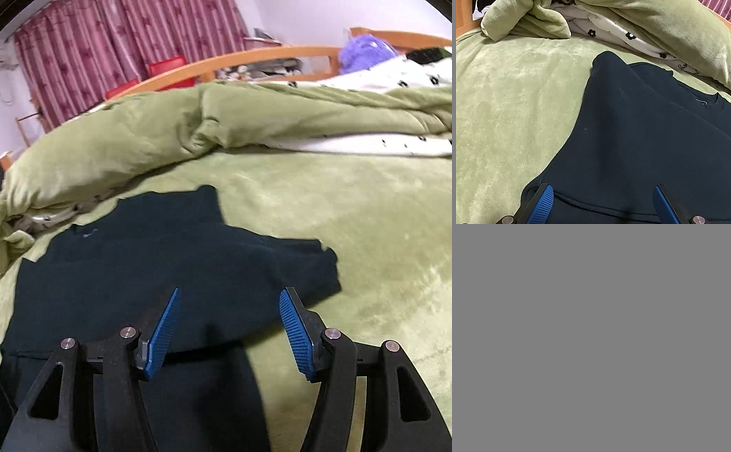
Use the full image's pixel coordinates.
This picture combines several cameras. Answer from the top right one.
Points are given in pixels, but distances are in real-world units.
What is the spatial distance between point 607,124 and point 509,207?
0.140m

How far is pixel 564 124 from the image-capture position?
211 mm

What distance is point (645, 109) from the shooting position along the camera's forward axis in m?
0.244

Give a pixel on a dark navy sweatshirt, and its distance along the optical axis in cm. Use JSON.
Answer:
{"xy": [660, 144], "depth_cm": 19.9}

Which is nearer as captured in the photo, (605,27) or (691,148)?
(691,148)

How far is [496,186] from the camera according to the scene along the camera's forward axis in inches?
5.41

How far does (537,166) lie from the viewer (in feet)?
0.534

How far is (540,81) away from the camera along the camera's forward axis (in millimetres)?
270

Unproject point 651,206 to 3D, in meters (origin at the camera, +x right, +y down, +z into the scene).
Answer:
(0.057, 0.092, 0.139)

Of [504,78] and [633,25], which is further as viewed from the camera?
[633,25]

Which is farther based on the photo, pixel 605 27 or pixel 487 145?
pixel 605 27

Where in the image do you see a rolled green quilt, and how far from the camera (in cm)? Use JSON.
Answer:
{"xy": [633, 7], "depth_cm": 33.7}

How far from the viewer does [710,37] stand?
0.332m

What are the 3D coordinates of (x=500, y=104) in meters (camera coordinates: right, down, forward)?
(-0.136, -0.017, 0.221)

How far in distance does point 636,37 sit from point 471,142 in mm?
405

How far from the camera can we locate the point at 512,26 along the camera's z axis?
0.387 m

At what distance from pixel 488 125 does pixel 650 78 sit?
29.4cm

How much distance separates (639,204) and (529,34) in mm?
491

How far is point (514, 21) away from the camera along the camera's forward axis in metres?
0.377

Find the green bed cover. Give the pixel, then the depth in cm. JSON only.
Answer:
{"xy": [483, 130], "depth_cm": 18.3}
